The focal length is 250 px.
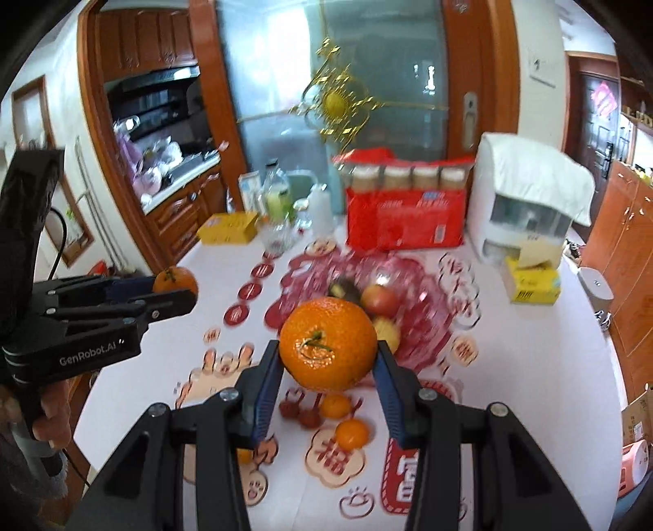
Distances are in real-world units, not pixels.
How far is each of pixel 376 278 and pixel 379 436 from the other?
0.932 ft

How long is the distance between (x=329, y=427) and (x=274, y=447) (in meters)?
0.09

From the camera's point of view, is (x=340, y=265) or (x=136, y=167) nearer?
(x=340, y=265)

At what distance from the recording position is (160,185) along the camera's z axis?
1228 mm

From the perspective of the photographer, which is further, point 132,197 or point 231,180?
point 132,197

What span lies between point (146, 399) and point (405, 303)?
0.53m

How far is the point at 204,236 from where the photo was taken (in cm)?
69.2

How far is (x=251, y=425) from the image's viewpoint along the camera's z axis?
6.9cm

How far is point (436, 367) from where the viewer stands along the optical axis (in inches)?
14.04

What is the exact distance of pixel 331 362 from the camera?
10.0cm

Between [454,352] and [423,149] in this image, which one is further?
[423,149]

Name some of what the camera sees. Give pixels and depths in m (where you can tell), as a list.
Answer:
- red apple (380,300): 0.400 m
- yellow fruit (388,331): 0.347 m
- clear glass bowl (424,286)

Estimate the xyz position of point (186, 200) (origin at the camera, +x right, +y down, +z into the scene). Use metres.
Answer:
(-0.949, -0.544, 1.426)

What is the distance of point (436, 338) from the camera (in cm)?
32.9

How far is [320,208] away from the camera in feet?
2.02

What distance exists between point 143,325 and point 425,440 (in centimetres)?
14.7

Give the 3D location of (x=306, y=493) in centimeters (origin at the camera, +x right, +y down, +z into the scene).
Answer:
(-2.7, 27.9, 24.0)

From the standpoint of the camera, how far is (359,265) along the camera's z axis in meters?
0.48
